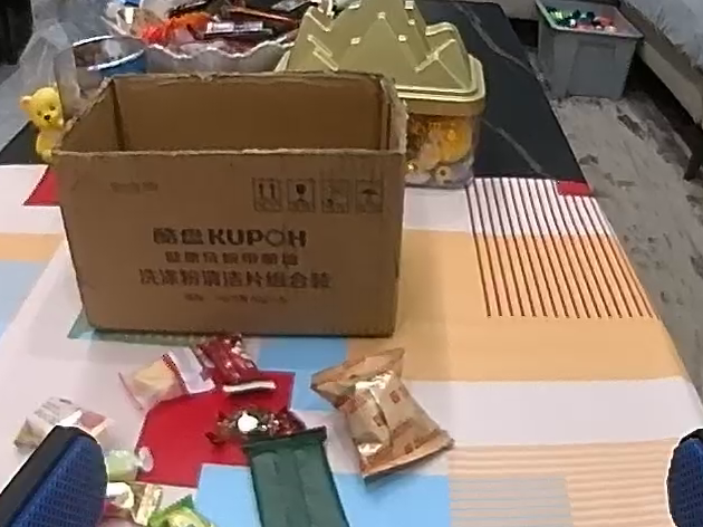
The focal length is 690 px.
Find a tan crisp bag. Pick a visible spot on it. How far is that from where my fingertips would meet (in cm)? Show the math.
Where the fingertips would meet: at (393, 415), depth ≈ 12.9 cm
Tan crisp bag: at (379, 404), depth ≈ 40.2 cm
Forward = object depth - fingertip depth = 40.2 - 12.9 = 27.3 cm
Right of the fingertips ≈ -0.6 cm
Down from the fingertips ≈ 7.0 cm
Straight-line distance = sqrt(forward^2 + right^2 + down^2) = sqrt(27.3^2 + (-0.6)^2 + 7.0^2) = 28.2 cm
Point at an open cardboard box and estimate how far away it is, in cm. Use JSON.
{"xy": [236, 228], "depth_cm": 43.9}
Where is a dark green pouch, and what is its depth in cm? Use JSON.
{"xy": [299, 495], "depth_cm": 37.7}
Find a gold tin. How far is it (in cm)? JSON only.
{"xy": [389, 36], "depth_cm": 63.4}
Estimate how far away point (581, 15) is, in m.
2.026
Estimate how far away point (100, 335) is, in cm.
49.2
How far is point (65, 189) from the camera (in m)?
0.418
